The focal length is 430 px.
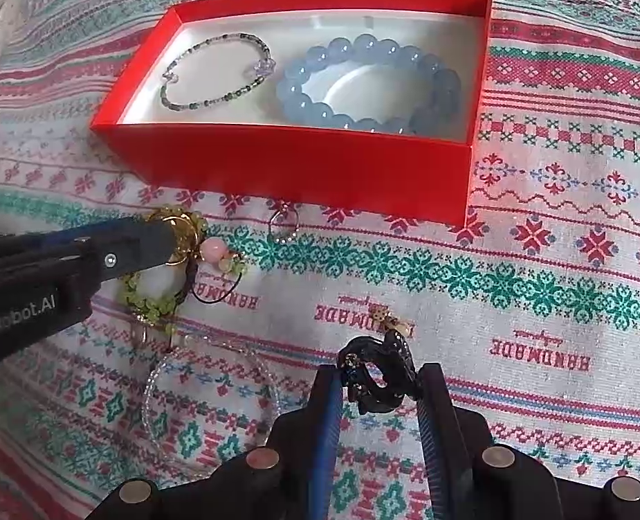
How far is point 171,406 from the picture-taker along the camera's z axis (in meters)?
0.176

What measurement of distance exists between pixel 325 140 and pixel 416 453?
0.118 metres

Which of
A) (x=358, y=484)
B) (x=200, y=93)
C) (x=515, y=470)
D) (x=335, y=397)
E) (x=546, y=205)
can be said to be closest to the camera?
(x=515, y=470)

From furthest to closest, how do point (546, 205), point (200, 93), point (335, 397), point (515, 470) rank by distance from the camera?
point (200, 93), point (546, 205), point (335, 397), point (515, 470)

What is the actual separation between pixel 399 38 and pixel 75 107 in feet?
0.789

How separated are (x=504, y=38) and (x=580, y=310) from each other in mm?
154

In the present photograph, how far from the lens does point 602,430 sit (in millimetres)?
127

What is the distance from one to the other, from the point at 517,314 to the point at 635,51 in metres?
0.174

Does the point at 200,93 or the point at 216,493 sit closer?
the point at 216,493

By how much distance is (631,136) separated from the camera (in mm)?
159

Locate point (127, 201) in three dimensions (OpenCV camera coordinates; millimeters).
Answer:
(-113, -34, 231)

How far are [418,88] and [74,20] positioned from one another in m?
0.382

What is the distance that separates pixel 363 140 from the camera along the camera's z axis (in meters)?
0.138

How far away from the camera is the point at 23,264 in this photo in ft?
0.347

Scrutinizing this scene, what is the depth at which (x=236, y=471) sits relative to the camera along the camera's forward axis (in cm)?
7.3

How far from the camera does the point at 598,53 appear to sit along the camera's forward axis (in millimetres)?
175

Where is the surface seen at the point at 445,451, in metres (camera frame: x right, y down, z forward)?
(0.024, 0.038, 0.076)

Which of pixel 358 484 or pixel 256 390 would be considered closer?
pixel 358 484

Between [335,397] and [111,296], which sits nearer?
[335,397]

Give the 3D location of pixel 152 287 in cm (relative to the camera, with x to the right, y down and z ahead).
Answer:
(-8.5, 1.3, 20.5)

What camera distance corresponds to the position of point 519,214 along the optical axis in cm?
16.7

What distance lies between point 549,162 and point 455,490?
15.9 centimetres

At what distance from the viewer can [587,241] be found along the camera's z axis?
0.153 m
